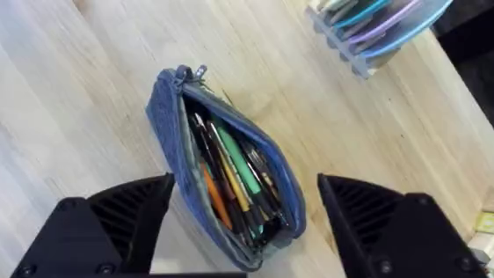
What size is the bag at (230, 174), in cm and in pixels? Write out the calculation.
True span ≈ 23.1 cm
Opposite edges: (156, 81), (286, 245)
Span in the image = √((286 − 156)² + (245 − 81)²) = 209 px
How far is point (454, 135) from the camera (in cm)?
47.0
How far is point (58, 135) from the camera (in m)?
0.364
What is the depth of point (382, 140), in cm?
44.6
